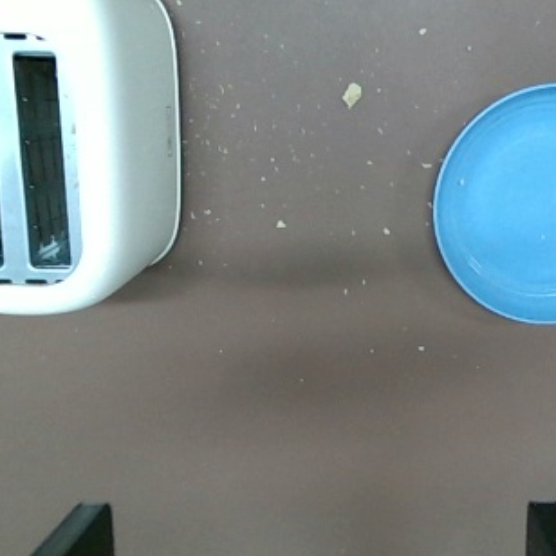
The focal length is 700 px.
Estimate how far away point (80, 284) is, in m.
0.429
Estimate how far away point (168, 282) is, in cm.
59.9
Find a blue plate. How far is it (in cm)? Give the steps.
Pixel: (555, 183)
Edges: (554, 85), (554, 322)
Apparent size = 322 − 85 = 237 px
True size ≈ 19.7 cm
Depth = focal length × true size ÷ apparent size = 700 × 19.7 ÷ 237 = 58.2 cm
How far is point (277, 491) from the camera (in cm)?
64.7
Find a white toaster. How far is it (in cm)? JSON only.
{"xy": [33, 56], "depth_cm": 41.0}
